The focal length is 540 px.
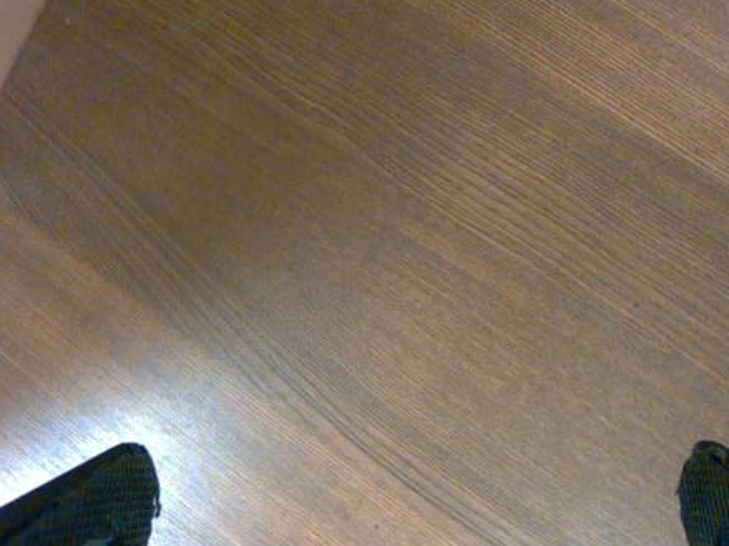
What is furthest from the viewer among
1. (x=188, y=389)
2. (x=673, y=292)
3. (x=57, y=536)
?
(x=188, y=389)

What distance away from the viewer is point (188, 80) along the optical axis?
408mm

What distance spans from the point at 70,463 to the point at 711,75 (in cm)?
51.9

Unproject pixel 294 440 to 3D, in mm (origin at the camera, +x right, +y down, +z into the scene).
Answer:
(-47, 115, 376)

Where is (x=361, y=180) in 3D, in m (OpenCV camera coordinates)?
(-0.001, -0.062, 0.367)

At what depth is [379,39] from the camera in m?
0.366

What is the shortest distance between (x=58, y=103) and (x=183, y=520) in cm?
32.7

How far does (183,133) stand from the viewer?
1.337ft

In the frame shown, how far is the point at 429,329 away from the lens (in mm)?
350

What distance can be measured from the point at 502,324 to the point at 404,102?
6.31 inches

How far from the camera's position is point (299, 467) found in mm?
375

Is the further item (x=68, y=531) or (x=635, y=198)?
(x=635, y=198)

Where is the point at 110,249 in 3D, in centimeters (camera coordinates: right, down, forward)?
(-18.7, -1.7, 42.3)

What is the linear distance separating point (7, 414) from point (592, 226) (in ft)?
1.496

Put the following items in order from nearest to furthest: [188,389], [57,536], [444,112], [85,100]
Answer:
[57,536] < [444,112] < [188,389] < [85,100]

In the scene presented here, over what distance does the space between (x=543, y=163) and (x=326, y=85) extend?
157mm

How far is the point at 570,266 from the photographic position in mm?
325

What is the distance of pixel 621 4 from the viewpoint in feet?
1.048

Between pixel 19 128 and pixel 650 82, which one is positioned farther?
pixel 19 128

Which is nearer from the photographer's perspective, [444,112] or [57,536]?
[57,536]

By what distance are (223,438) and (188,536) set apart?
0.077 metres

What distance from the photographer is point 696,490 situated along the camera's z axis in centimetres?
8.4

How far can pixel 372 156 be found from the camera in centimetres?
36.5
